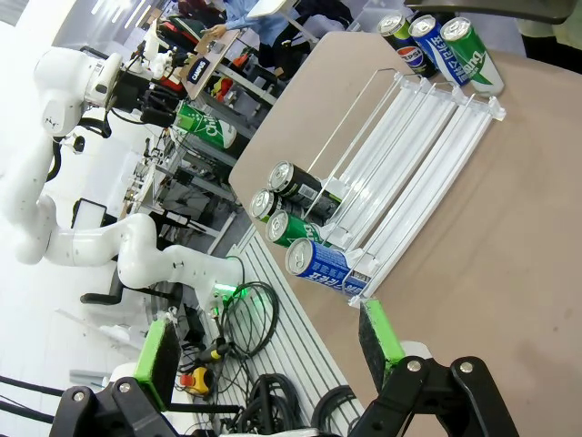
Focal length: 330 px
does the camera sit more than 9000 mm from the spot at pixel (225, 89)
(1) No
(2) Yes
Answer:
1
What distance separates the spot at pixel (543, 406) from the camera?
(1) 119 mm
(2) 248 mm
Answer:
2
What's the difference between how far the spot at pixel (204, 315) is and how far the spot at pixel (281, 155) is from the camera?
(1) 49 mm
(2) 283 mm
(3) 158 mm
(4) 88 mm
Answer:
2
From the camera's viewpoint, is the spot at pixel (343, 220) closer in than the spot at pixel (139, 138)?
(1) Yes
(2) No
Answer:
1
Let me know the depth of the spot at pixel (386, 260).
(1) 487 mm
(2) 247 mm
Answer:
1
What's the distance between the spot at pixel (204, 315) and the spot at pixel (139, 138)?
(1) 2760 mm
(2) 3926 mm
Answer:
1
